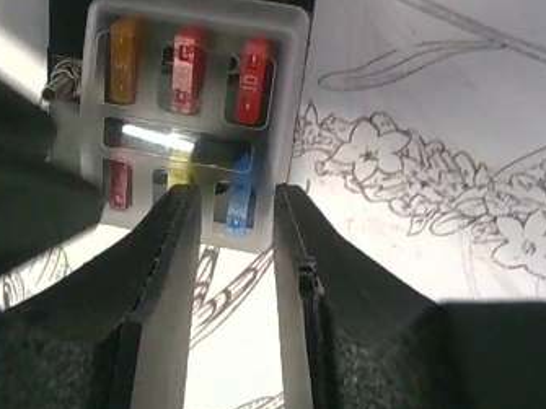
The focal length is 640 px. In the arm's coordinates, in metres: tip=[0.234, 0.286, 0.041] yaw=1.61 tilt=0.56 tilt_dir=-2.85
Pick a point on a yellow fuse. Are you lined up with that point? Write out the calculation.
Yellow fuse: pixel (126, 31)
Where the gripper would land: (224, 189)
Offset right in the picture: about -0.023 m
Offset up in the picture: about 0.038 m
Picture right, in the arm's axes = (cos(yaw), sin(yaw)) = (cos(1.61), sin(1.61)) = (-0.039, 0.999)
Picture up, in the arm's axes = (-sin(yaw), cos(yaw)) = (-0.999, -0.039)
Move = offset right * picture right + offset up * picture up = -0.023 * (-0.039, 0.999) + 0.038 * (-0.999, -0.039) = (-0.037, -0.024) m
New position = tip + move = (0.234, 0.286) + (-0.037, -0.024) = (0.197, 0.262) m
Distance to move = sqrt((-0.037)^2 + (-0.024)^2) = 0.044 m
Lined up (within 0.02 m)? 0.044 >= 0.02, so no
